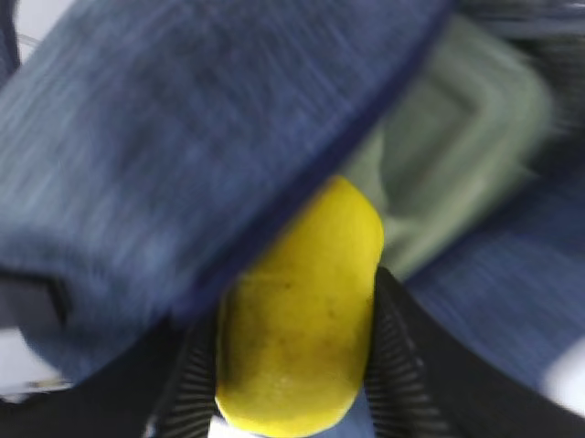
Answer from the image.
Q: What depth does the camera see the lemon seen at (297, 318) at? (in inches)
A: 4.0 inches from the camera.
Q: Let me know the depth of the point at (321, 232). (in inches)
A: I'd say 4.1 inches.
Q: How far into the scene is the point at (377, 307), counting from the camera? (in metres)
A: Somewhere near 0.098 metres.
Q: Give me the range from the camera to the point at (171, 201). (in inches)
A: Maybe 3.8 inches.
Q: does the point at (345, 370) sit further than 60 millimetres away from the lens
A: yes
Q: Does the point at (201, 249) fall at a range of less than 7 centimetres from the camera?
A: no
